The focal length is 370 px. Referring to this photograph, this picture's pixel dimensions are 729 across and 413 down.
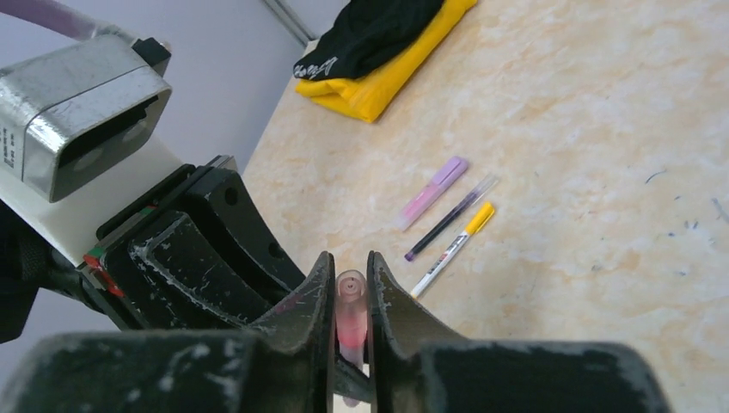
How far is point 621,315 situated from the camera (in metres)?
0.307

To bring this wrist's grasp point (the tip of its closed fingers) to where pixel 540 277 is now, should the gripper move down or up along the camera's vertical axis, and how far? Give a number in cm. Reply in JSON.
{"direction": "down", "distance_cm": 4.5}

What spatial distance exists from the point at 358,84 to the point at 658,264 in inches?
16.97

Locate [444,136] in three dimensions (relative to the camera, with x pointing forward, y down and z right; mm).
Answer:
(507, -99, 108)

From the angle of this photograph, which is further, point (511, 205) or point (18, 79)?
point (511, 205)

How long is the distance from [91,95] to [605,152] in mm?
422

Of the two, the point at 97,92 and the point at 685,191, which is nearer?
the point at 97,92

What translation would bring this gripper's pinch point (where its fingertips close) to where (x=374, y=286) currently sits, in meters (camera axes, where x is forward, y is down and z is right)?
(-0.043, 0.002, 0.007)

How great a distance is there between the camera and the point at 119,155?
0.129 metres

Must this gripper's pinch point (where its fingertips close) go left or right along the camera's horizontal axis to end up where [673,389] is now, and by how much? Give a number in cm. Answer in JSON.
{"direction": "right", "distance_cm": 23.1}

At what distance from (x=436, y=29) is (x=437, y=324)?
583mm

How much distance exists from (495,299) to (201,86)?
26.90 inches

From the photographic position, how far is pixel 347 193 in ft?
1.855

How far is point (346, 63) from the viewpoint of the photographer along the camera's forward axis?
1.807 feet

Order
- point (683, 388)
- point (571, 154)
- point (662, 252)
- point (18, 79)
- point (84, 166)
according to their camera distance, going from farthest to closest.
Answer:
point (571, 154)
point (662, 252)
point (683, 388)
point (84, 166)
point (18, 79)

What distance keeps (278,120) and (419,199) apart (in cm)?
44.7

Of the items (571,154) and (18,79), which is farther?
(571,154)

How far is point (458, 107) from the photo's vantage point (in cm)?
51.5

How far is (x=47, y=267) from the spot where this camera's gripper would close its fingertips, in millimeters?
155

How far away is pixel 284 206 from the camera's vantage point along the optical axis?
0.642 m

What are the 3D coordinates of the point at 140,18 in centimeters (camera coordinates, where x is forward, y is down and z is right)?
(65.6, -34.0, -40.1)

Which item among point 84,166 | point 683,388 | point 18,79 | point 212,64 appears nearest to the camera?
point 18,79

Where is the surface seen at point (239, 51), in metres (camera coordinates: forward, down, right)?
(0.800, -0.342, -0.271)

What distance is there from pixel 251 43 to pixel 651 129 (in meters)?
0.760

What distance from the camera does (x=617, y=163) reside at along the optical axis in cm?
36.3

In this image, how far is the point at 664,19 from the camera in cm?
40.3

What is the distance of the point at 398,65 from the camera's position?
56.4 cm
